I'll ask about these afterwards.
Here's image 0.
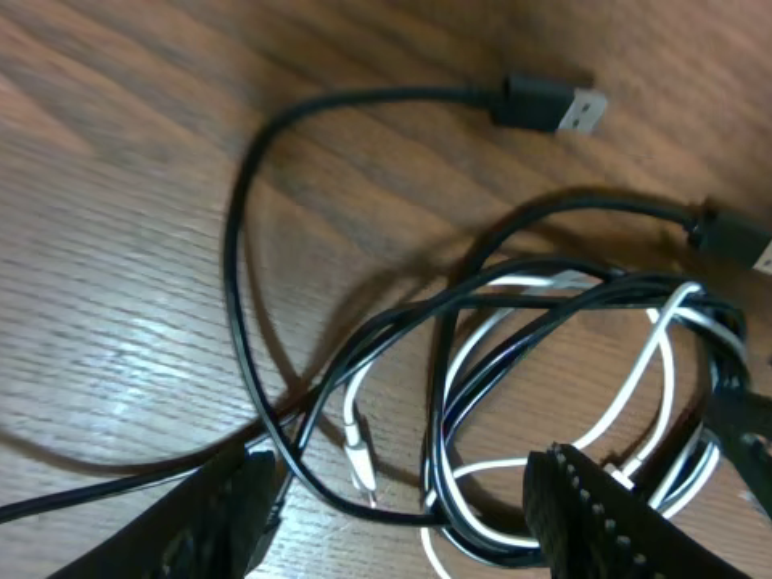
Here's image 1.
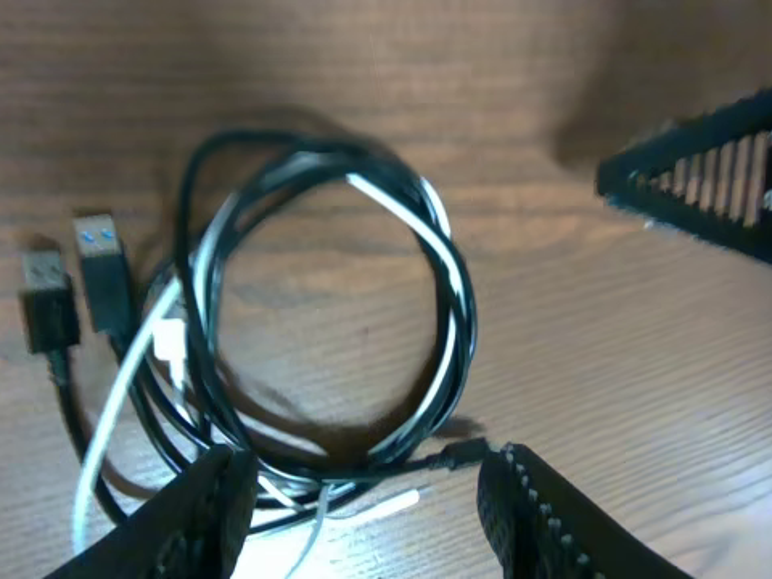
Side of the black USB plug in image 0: right.
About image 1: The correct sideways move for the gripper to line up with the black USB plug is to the left.
